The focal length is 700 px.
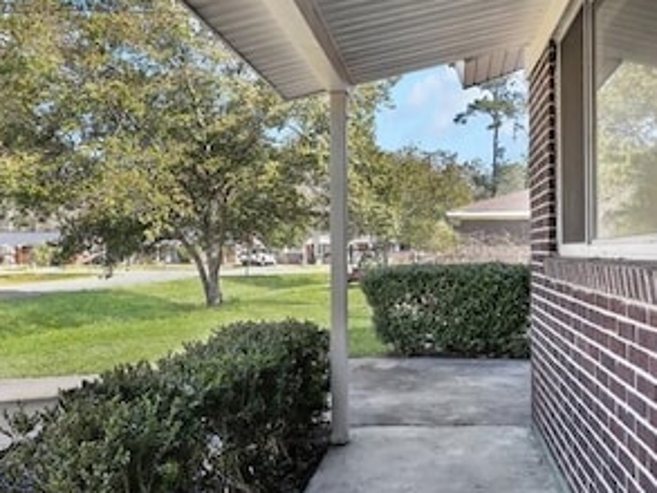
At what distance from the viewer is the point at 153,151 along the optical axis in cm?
1367

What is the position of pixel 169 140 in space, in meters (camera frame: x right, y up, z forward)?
(-2.91, 2.01, 13.84)

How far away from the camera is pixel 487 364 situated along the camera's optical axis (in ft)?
28.1

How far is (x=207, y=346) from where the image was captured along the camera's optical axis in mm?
4431

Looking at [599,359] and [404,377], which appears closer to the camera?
[599,359]

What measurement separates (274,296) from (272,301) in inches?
36.9

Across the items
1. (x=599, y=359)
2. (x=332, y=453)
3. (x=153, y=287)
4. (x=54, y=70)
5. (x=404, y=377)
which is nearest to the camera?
(x=599, y=359)

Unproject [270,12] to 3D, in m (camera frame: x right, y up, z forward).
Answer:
(-0.26, 1.12, 3.42)

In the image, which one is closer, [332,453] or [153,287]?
[332,453]

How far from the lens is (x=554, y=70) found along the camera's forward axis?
4.52 meters

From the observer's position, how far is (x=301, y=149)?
551 inches

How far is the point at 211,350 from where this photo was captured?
427 centimetres

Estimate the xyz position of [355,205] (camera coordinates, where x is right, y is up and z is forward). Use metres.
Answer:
(0.67, 0.92, 15.61)

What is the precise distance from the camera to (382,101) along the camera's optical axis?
14981mm

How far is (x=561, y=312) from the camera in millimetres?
4028

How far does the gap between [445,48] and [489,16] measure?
0.56 m

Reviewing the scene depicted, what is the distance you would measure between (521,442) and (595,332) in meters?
2.11

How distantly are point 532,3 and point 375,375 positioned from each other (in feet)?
16.0

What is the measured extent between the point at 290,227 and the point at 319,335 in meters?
9.80

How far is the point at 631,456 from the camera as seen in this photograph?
2.53m

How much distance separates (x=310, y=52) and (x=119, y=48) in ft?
36.4

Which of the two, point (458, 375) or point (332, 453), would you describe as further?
point (458, 375)

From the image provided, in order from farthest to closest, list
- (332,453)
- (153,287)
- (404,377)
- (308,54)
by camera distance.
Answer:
(153,287) > (404,377) > (332,453) > (308,54)
